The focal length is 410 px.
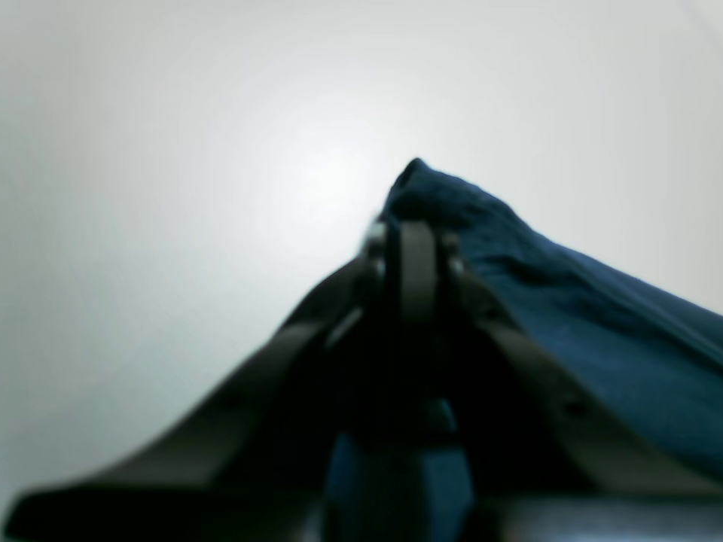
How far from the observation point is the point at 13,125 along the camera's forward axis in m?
0.108

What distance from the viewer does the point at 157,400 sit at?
9.7cm

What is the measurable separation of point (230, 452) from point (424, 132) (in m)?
0.123

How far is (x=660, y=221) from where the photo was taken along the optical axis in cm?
17.0

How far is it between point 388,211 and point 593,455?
92 millimetres

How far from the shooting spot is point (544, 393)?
0.063 metres

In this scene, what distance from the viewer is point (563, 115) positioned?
0.173 metres

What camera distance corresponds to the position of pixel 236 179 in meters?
0.120

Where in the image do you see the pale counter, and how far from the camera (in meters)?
(137, 188), 0.112 meters

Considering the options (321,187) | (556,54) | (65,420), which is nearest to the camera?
(65,420)

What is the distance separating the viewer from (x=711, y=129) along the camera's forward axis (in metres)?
0.209

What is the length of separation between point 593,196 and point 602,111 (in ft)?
0.170

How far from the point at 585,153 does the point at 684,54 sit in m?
0.138

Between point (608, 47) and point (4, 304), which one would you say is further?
point (608, 47)

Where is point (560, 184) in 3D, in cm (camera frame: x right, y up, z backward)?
(8.1, 3.5, -15.8)

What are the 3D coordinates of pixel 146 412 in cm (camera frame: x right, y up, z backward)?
(-4.8, -3.2, -9.6)

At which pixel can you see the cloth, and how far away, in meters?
(590, 316), 0.140 meters

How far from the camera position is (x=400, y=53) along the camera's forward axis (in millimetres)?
155
